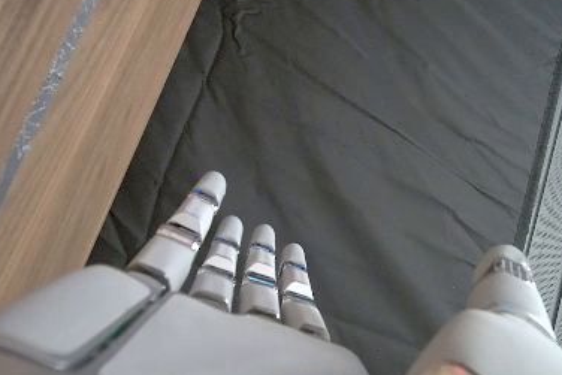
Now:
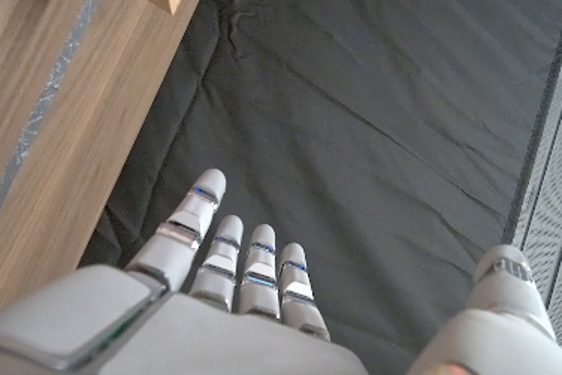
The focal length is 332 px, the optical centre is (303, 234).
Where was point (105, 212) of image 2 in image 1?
[109, 216]
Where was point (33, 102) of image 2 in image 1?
[35, 90]
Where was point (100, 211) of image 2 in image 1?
[105, 215]
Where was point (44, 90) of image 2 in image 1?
[46, 78]
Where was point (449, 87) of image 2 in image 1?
[456, 82]
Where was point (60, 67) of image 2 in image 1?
[64, 54]
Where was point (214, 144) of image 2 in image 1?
[220, 144]
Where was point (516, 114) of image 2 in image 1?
[524, 108]
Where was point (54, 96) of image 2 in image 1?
[57, 85]
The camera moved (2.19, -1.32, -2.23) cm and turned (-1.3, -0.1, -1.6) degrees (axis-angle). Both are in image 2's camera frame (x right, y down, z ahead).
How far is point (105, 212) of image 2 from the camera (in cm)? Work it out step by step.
Same point in image 1: (109, 216)
Lens distortion: small
Without the rotation = (109, 216) rotated by (1.3, 0.1, 1.6) degrees = (110, 203)
Disparity in y = 203 - 212 = -9 px, too small to triangulate
Depth ≈ 54.6 cm
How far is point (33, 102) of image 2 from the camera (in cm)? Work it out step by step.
Same point in image 1: (35, 90)
Lens distortion: small, but non-square pixels can throw off triangulation
Depth ≈ 27.9 cm
